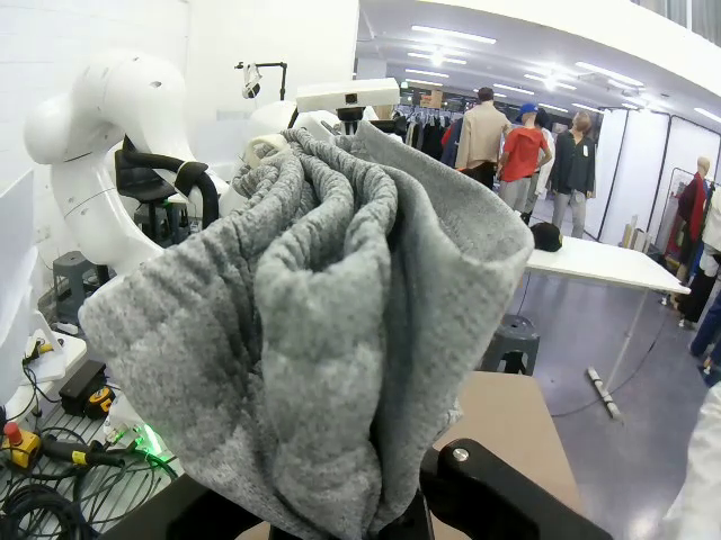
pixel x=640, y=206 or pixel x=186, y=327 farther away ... Pixel x=640, y=206
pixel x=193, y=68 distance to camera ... 3.49 m
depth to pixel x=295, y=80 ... 3.60 m
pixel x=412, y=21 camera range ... 4.05 m
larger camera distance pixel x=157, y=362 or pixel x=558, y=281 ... Pixel x=558, y=281
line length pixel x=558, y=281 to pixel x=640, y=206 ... 2.01 m
